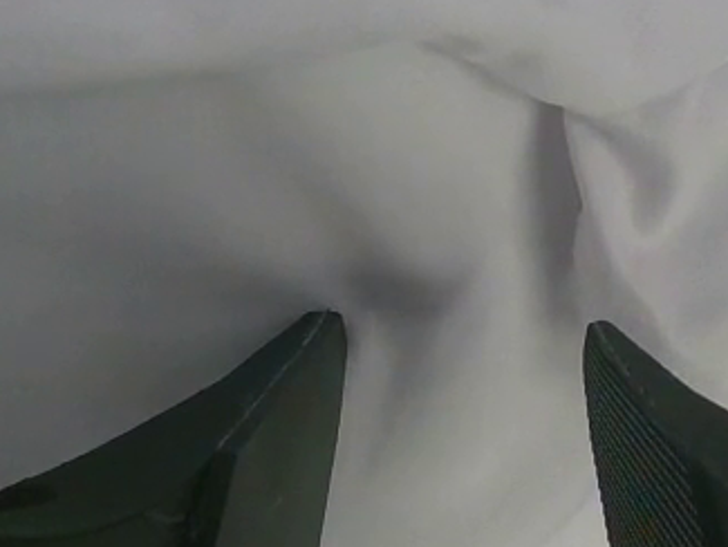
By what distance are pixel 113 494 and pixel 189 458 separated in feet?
0.037

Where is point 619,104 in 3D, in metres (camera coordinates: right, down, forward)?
(0.050, -0.033, 0.167)

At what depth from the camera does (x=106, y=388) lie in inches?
5.33

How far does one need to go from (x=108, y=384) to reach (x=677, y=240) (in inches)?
4.85

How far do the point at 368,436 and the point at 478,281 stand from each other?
3.6 cm

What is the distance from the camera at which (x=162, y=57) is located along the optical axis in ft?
0.391

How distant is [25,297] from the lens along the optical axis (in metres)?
0.124

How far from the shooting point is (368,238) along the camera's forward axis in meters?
0.150

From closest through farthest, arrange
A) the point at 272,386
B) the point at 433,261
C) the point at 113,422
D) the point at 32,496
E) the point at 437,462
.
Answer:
the point at 32,496, the point at 272,386, the point at 113,422, the point at 433,261, the point at 437,462

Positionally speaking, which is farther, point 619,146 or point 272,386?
point 619,146

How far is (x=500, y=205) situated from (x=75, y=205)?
0.247 ft

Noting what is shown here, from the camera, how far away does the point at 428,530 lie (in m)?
0.186

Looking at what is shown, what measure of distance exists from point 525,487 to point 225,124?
0.374 ft

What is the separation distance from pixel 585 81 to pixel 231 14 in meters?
0.071

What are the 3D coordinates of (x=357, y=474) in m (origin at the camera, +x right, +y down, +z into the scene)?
(-0.001, 0.038, 0.169)

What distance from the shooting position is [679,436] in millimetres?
90

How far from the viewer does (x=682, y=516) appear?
80 millimetres

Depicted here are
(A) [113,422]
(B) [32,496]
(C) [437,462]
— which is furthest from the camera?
(C) [437,462]

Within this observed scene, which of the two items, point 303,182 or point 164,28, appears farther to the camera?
point 303,182

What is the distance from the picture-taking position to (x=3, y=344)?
0.125 m

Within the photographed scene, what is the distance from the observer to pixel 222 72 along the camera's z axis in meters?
0.126

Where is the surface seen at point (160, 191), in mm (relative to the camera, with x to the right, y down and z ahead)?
(-28, -12, 128)

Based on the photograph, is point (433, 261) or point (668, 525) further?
point (433, 261)
